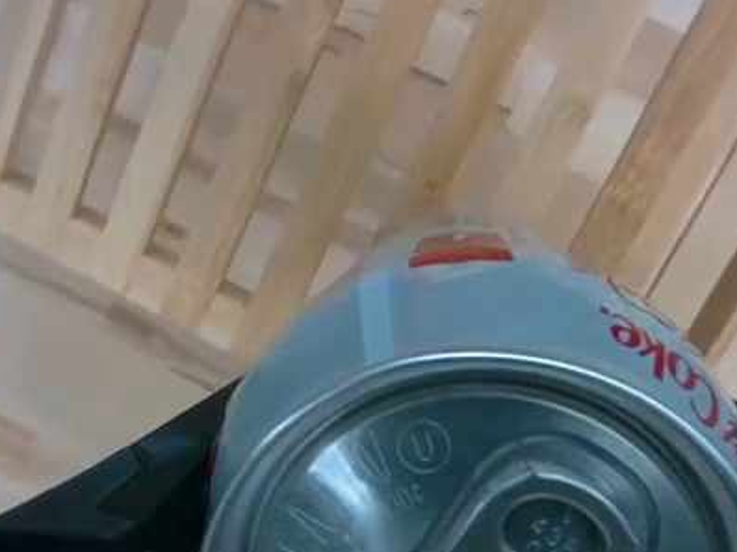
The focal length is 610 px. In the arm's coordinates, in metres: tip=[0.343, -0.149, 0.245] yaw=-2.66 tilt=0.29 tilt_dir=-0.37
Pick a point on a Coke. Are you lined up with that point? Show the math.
Coke: pixel (478, 510)
Where the gripper would land: (478, 401)
Offset right in the picture ≈ 0.005 m
Offset up in the picture ≈ 0.005 m (as if seen from straight overhead; perspective puts the point's pixel below the landing spot)
Picture right, in the arm's axes = (cos(yaw), sin(yaw)) = (cos(-2.66), sin(-2.66)) = (-0.886, -0.463)
Picture up, in the arm's axes = (-sin(yaw), cos(yaw)) = (0.463, -0.886)
Move = offset right · picture right + offset up · picture up = 0.005 · (-0.886, -0.463) + 0.005 · (0.463, -0.886) = (-0.002, -0.007) m
Target = tip + move = (0.343, -0.149) + (-0.002, -0.007) = (0.341, -0.156) m
Length of the move = √((-0.002)² + (-0.007)²) = 0.007 m
Lined up (within 0.02 m)? 0.007 < 0.02, so yes
